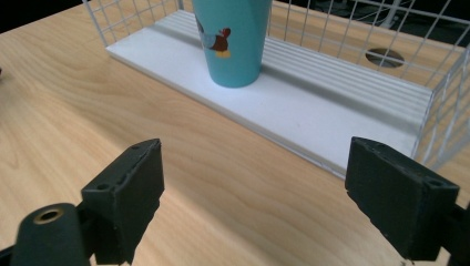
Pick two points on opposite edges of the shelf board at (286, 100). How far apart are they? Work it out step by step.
Real span ≈ 39.3 cm
Edges: (112, 45), (414, 141)
Apparent span = √((414 − 112)² + (141 − 45)²) = 317 px
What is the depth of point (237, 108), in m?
0.257
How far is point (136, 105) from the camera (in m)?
0.284
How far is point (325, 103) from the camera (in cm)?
25.7
